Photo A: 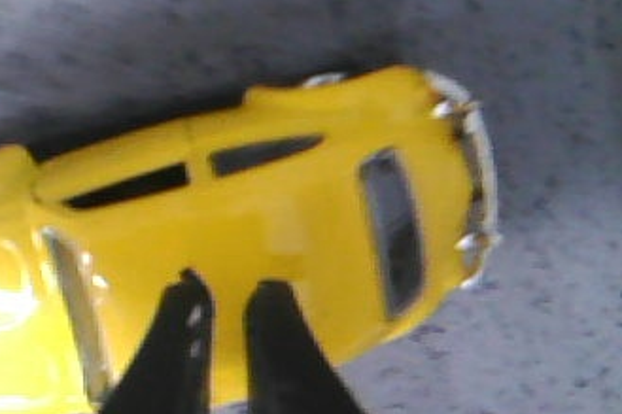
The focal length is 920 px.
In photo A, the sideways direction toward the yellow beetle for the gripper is left.
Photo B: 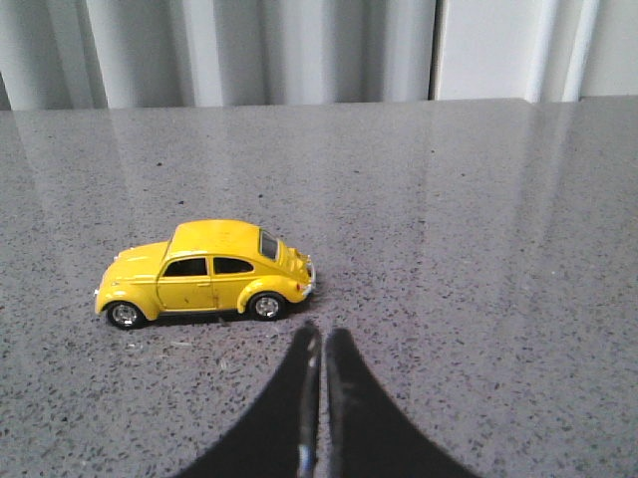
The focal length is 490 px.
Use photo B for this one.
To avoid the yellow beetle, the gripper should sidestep right.
